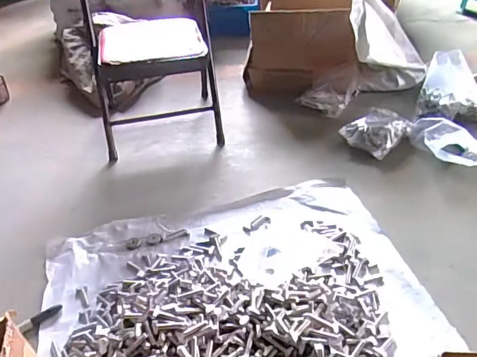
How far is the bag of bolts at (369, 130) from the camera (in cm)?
122.3
